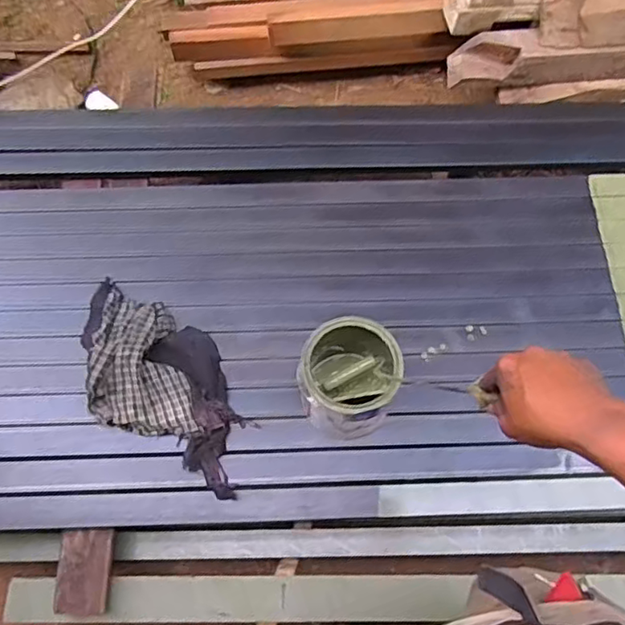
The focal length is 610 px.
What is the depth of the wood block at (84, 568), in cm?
106.1
